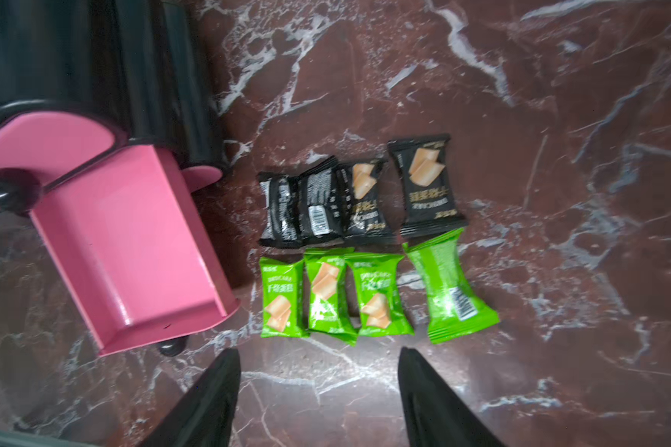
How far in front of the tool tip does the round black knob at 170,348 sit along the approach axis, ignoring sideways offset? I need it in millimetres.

117 millimetres ahead.

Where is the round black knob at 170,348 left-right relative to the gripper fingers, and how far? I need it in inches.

My estimate is 6.1 inches left.

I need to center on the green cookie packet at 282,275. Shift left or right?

Left, no doubt.

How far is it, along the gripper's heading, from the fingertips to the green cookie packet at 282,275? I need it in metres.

The green cookie packet at 282,275 is 0.148 metres ahead.

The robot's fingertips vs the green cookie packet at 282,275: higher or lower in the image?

The robot's fingertips are lower in the image.

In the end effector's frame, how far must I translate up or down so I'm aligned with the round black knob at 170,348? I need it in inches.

It's 5.7 inches down in the gripper's frame.

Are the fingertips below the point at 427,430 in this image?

No.

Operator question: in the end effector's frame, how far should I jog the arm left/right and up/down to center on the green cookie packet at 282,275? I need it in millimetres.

Go 38 millimetres left and 81 millimetres down.

